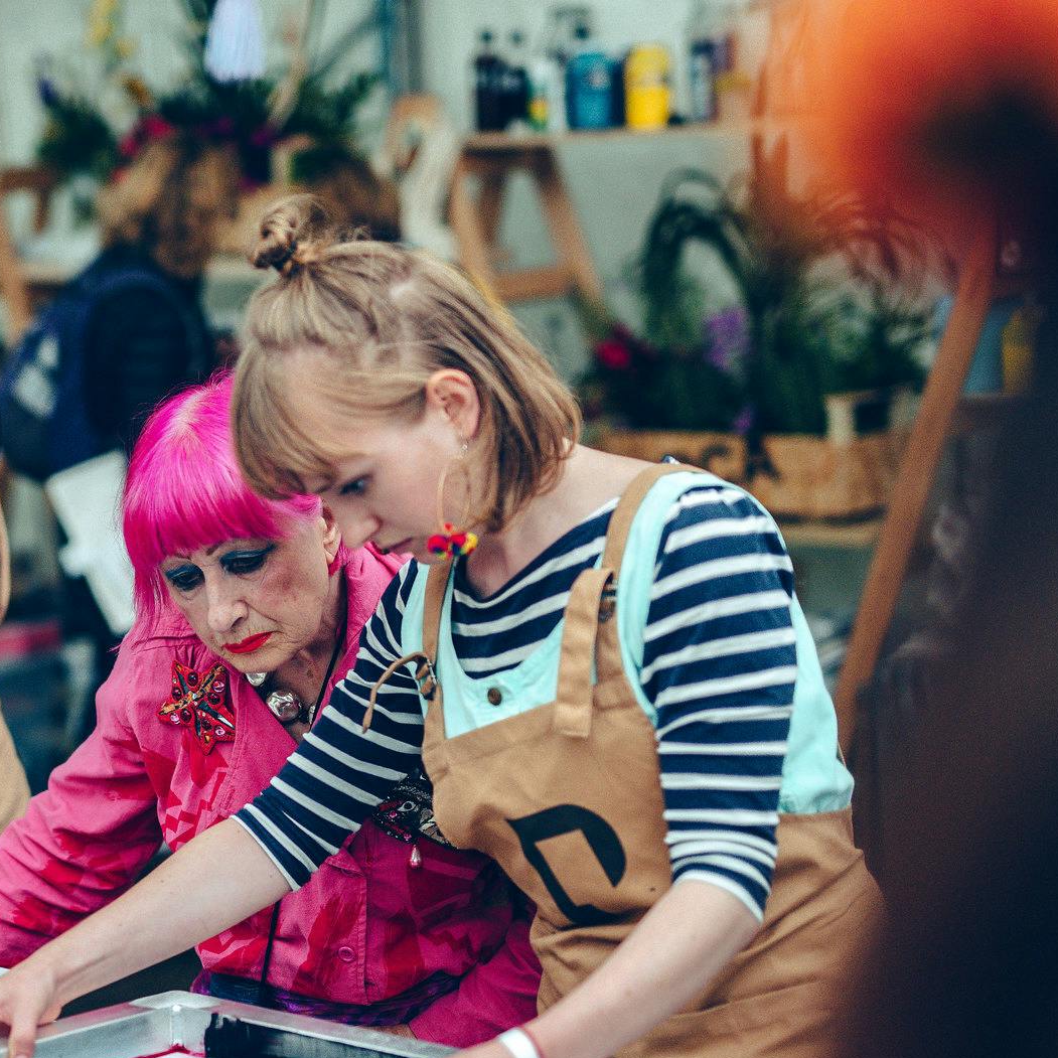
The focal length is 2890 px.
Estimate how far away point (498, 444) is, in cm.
230.4
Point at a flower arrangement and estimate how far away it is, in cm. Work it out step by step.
Position in the image: (775, 316)
Opposite edges: (581, 383), (923, 246)
Span in pixels = sqrt((923 - 581)**2 + (383 - 246)**2) = 368 px
True span ~ 57.3 cm
Distance from the camera = focal length * true span / span in pixels = 2890 * 57.3 / 368 = 450.0 cm
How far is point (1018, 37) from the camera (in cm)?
151.1
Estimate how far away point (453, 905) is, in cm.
256.9
